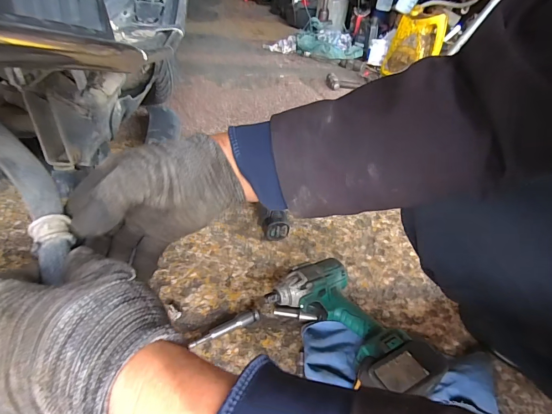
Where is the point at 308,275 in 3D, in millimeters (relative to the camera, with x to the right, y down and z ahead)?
(51, 107, 542)

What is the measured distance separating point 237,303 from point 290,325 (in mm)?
92

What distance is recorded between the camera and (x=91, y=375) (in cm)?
15.4

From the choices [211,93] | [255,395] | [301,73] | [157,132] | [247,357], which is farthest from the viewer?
[301,73]

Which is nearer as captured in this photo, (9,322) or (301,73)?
(9,322)

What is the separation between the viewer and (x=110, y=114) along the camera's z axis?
1.500 ft

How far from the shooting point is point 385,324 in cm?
55.9

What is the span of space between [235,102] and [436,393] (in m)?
1.07

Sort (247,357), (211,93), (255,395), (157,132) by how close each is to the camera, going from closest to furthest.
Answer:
1. (255,395)
2. (247,357)
3. (157,132)
4. (211,93)

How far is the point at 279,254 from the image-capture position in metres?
0.65

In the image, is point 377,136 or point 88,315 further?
point 377,136

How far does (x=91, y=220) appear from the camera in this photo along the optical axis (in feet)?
0.75

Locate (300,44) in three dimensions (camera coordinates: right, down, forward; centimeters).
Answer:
(13.4, -87.3, 185.2)

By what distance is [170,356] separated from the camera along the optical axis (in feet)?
0.52

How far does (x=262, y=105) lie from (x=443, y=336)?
0.98 m

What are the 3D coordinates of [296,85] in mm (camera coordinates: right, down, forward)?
(89, -517, 1469)

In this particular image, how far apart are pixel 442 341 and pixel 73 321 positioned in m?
0.55

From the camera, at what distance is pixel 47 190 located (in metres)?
0.25

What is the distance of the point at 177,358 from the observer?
15.9cm

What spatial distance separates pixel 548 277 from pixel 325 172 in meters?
0.21

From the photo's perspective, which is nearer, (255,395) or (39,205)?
(255,395)

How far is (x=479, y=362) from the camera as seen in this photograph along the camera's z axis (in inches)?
19.13

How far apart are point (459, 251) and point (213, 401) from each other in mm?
268
